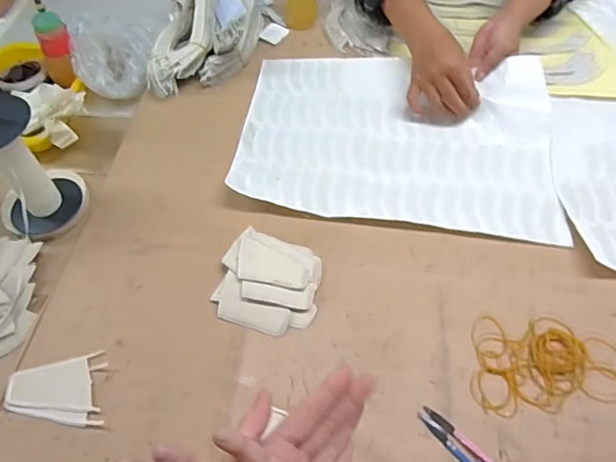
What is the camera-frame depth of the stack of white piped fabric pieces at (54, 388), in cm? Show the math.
Edge pixels: (3, 408), (100, 409)
Actual size across the view ≈ 10.1 cm
Apparent size = √((100 − 3)² + (409 − 408)²) = 97 px
Focal length ≈ 480 px
Depth = focal length × actual size ÷ apparent size = 480 × 10.1 ÷ 97 = 50.0 cm
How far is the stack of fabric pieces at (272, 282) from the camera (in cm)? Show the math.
Edge pixels: (221, 260), (316, 292)
Actual size across the view ≈ 11.8 cm
Apparent size = √((316 − 221)² + (292 − 260)²) = 100 px
Depth = focal length × actual size ÷ apparent size = 480 × 11.8 ÷ 100 = 56.6 cm
